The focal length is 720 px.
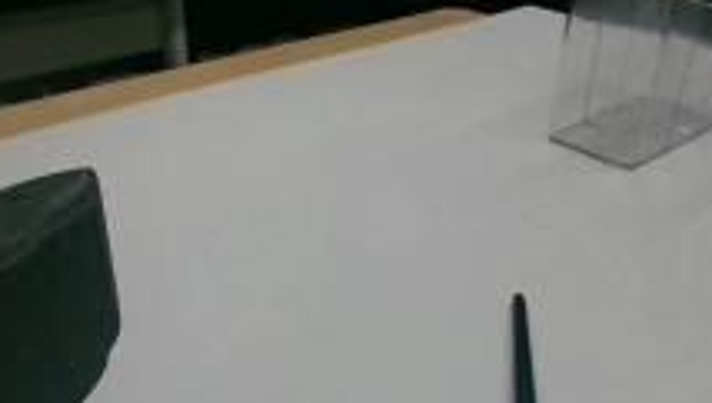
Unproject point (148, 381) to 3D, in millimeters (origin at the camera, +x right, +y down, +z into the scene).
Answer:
(-69, 61, 244)

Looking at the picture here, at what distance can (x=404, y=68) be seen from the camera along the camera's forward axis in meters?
0.559

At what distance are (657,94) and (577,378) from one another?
0.202 meters

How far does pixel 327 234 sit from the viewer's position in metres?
0.331

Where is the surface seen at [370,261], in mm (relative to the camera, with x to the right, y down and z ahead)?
(7, 26, 311)

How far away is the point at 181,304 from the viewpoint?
28.2cm

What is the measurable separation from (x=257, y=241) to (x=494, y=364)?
0.123 m

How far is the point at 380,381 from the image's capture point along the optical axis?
24.5 cm

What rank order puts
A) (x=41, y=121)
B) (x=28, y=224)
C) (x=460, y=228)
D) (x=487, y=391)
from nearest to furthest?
1. (x=28, y=224)
2. (x=487, y=391)
3. (x=460, y=228)
4. (x=41, y=121)

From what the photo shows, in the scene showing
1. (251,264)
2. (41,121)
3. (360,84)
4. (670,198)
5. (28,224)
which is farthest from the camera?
(360,84)

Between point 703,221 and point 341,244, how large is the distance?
0.600 feet

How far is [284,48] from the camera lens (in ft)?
2.112

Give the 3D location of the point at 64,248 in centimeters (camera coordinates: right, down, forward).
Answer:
(-3.1, 0.5, 8.0)

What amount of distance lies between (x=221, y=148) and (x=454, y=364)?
0.213 m

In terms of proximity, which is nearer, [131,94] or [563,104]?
[563,104]

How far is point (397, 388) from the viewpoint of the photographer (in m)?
0.243

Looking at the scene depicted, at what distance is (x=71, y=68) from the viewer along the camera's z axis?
186.0 centimetres

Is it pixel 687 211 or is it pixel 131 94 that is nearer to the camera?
pixel 687 211

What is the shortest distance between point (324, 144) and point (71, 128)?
0.149m

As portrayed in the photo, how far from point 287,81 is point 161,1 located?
154.9 centimetres

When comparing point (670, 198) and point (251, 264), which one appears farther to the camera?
point (670, 198)

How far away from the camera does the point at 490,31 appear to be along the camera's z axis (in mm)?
682

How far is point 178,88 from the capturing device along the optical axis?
21.65 inches
